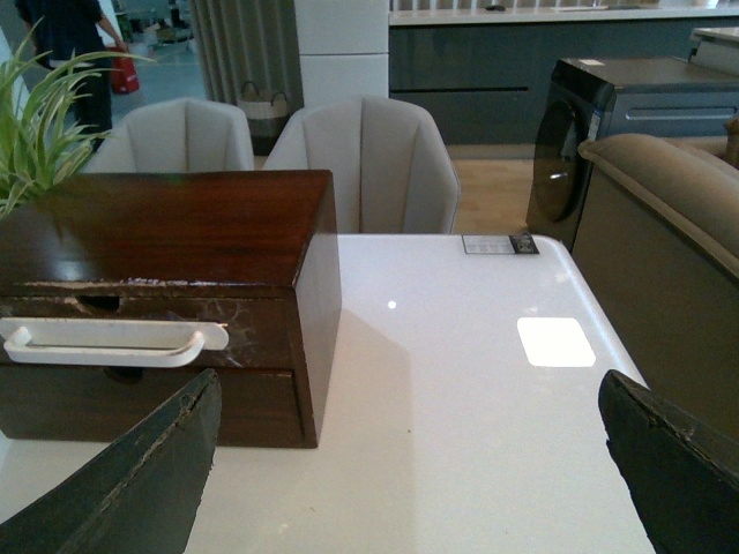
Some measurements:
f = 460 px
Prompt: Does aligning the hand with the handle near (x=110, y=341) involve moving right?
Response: no

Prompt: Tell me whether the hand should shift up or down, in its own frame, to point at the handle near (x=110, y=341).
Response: It's down in the gripper's frame.

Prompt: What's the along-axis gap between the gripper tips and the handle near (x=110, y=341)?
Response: Something like 24.2 cm.

